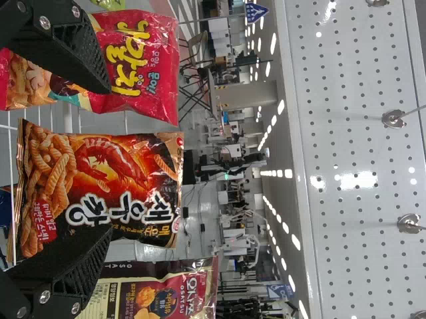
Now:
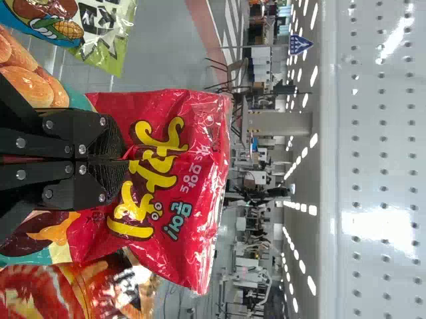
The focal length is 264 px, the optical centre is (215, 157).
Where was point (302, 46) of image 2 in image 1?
[258, 13]
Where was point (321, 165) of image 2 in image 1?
[282, 58]
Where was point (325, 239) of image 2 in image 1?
[290, 105]
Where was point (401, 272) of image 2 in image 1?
[339, 116]
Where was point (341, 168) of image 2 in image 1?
[295, 58]
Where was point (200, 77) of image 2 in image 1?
hidden
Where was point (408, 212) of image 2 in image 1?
[340, 79]
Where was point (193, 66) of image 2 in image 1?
hidden
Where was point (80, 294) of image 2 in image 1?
[134, 159]
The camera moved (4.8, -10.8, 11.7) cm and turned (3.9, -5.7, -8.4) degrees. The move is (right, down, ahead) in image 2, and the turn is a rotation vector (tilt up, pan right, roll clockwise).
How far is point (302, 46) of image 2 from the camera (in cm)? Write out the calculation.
In image 1: (258, 13)
Lens distortion: small
With the camera's turn undone = (258, 13) rotated by (-3.9, 5.7, 8.4) degrees = (303, 42)
Disparity in y = 42 - 46 = -4 px, too small to triangulate
Depth ≈ 447.3 cm
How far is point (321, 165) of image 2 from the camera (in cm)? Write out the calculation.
In image 1: (282, 58)
Lens distortion: small
With the camera's turn undone = (282, 58) rotated by (-3.9, 5.7, 8.4) degrees = (322, 88)
Disparity in y = 88 - 165 = -77 px
Pixels from centre = 88 - 157 = -69 px
Depth = (focal length * move down - pixels from centre * move ahead) / disparity = (264 * (-10.8) - (-69) * 11.7) / (-77) = (-2851.2 - (-807.3)) / (-77) = -2043.9 / (-77) = 26.5 cm
